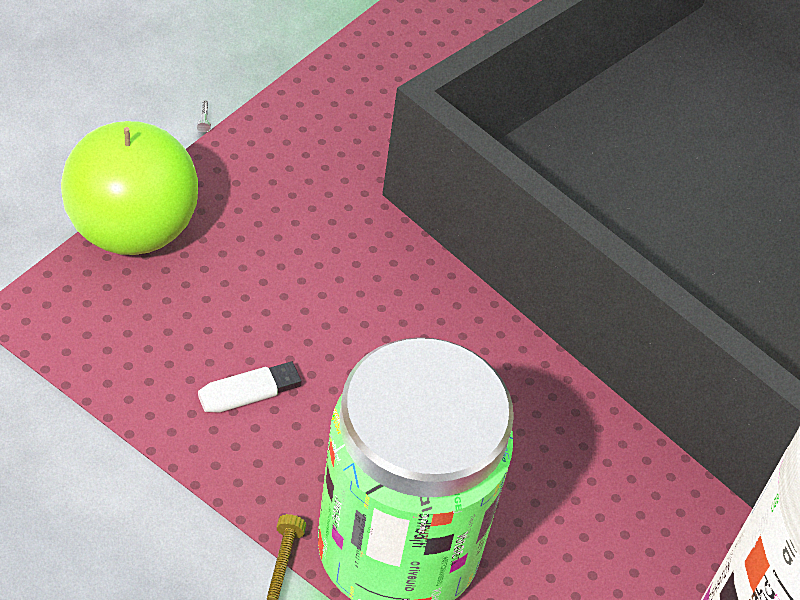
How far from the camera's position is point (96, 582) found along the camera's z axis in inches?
24.02

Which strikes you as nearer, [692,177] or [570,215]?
[570,215]

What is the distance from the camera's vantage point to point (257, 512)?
63.7 cm

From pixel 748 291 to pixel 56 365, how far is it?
1.103ft

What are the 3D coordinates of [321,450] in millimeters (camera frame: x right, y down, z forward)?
(-35, 67, 659)

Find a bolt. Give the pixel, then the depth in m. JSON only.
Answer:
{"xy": [288, 532], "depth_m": 0.623}

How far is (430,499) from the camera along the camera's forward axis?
1.777ft

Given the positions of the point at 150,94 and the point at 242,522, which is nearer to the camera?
the point at 242,522

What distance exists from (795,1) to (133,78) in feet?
1.19

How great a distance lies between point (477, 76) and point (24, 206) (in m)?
0.23

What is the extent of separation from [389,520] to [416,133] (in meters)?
0.22

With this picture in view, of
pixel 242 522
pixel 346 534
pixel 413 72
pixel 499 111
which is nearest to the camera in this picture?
pixel 346 534

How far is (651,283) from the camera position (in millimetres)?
640

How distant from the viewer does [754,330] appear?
0.72 meters

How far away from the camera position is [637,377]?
2.218 feet

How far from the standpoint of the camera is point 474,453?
21.13 inches

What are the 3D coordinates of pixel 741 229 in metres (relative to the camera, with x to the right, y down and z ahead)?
(0.175, -0.036, 0.763)

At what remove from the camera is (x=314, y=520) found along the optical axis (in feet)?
2.09
